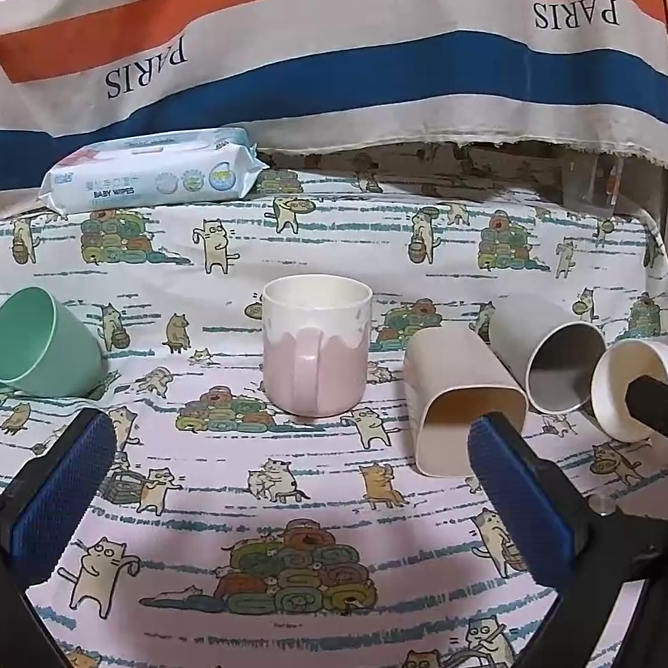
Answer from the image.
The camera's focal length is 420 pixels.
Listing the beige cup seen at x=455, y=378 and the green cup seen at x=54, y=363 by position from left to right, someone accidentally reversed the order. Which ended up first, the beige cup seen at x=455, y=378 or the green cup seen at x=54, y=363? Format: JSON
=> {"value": "the beige cup"}
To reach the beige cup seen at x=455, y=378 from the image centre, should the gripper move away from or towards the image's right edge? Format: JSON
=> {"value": "towards"}
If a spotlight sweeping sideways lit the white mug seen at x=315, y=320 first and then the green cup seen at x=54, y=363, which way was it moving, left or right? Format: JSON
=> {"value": "left"}
